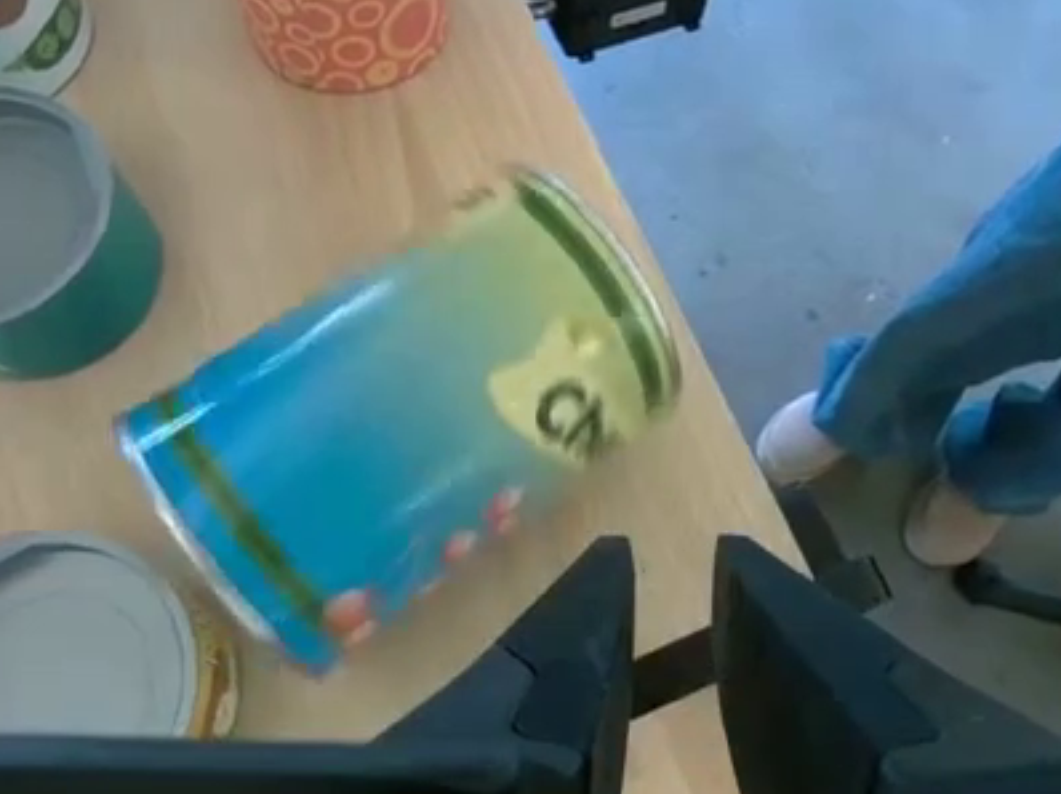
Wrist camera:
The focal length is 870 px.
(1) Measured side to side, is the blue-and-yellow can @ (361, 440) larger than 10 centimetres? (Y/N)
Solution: N
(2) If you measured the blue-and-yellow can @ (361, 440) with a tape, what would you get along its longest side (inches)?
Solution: About 4.0 inches.
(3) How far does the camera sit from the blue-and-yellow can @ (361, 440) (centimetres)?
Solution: The depth is 16.1 centimetres.
